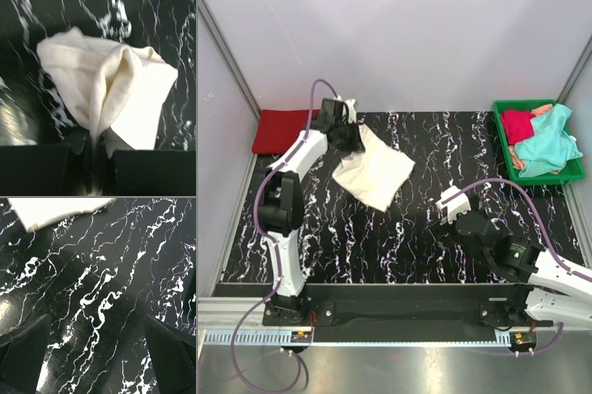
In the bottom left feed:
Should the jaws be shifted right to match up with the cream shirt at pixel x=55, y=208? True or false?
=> False
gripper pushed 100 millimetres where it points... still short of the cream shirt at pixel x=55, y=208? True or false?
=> True
